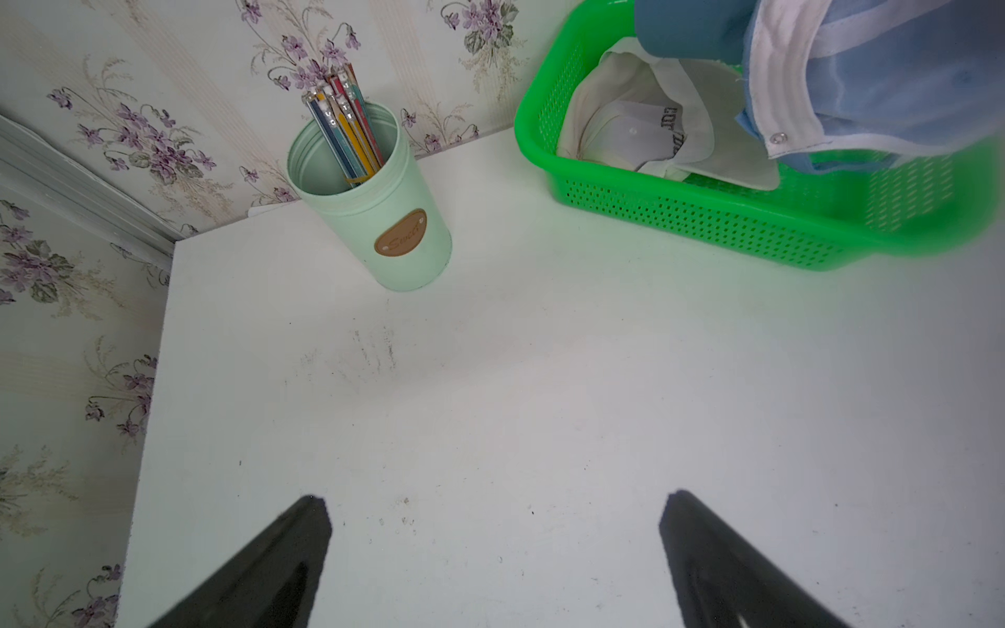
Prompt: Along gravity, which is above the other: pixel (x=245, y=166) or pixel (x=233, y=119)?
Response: pixel (x=233, y=119)

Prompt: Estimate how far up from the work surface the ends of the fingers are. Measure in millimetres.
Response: 244

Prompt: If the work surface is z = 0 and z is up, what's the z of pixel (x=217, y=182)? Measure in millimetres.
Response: 36

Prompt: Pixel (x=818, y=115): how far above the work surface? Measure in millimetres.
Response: 167

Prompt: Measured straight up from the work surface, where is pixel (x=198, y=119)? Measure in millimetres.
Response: 110

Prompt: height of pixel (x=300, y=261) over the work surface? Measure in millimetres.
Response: 0

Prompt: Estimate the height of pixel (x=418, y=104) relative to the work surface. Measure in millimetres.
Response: 46

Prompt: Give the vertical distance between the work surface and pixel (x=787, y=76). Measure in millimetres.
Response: 186

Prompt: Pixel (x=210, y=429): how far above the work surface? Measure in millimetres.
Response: 0

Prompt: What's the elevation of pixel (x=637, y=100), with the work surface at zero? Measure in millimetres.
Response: 26

